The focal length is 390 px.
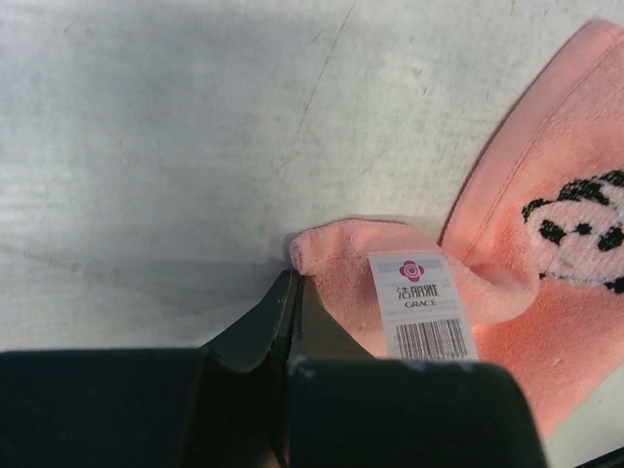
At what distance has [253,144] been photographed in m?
0.13

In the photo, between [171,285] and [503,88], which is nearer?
[171,285]

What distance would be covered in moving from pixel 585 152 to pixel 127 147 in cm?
19.1

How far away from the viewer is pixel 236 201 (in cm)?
13.3

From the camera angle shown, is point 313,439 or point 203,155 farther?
point 203,155

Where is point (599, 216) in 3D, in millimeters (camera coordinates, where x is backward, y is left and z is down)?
(-186, -142, -11)

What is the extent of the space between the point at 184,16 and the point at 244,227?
6.7cm

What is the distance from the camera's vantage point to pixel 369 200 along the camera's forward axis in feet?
0.51

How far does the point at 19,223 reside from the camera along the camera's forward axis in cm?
11.0

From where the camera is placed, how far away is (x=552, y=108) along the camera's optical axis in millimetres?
162

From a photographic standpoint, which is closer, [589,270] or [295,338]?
[295,338]

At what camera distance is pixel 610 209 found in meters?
0.18

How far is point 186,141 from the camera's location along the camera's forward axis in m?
0.12

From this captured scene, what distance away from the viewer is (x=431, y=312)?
5.50 inches

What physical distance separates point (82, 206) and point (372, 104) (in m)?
0.10

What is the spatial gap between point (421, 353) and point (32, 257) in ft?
0.42

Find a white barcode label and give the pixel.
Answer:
[422, 308]

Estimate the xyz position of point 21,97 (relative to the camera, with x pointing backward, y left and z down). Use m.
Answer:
(-0.099, 0.075, -0.037)
